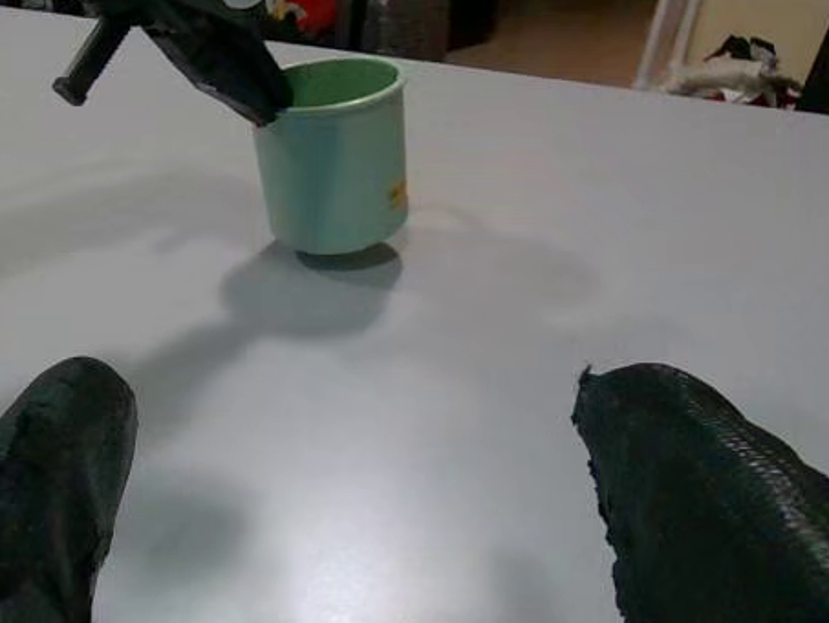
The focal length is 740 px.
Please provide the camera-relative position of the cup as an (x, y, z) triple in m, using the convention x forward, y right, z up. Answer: (0.348, 0.013, 0.091)
